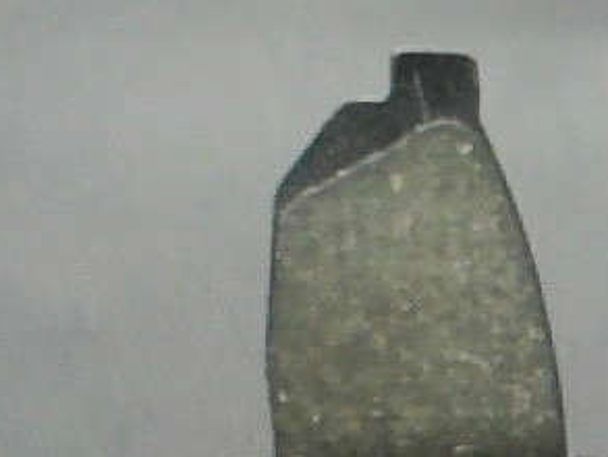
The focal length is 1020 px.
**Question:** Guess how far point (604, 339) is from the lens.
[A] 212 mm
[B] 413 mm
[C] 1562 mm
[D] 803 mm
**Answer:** B

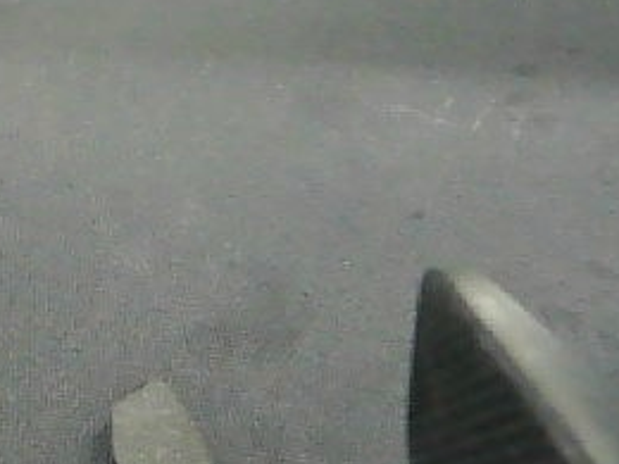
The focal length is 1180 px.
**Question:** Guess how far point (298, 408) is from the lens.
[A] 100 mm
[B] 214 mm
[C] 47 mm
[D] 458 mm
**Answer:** D

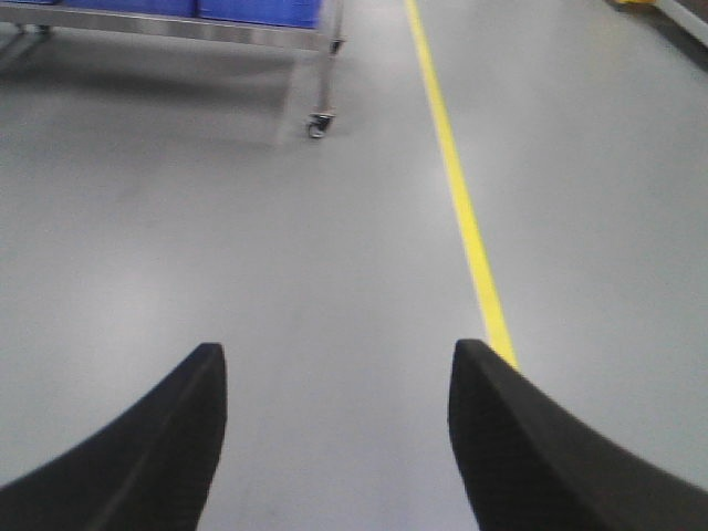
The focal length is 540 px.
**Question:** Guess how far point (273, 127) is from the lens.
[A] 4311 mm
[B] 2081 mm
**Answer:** B

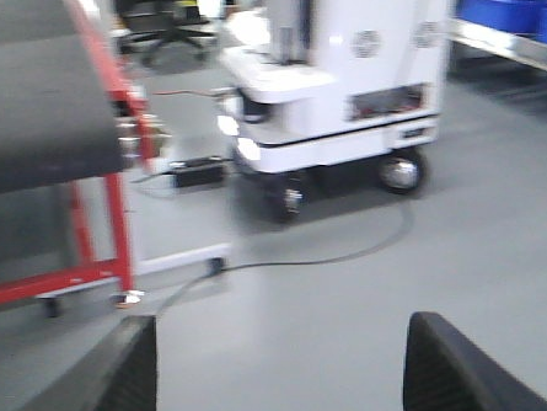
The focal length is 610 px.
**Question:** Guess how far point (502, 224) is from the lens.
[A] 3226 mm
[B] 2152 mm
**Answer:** B

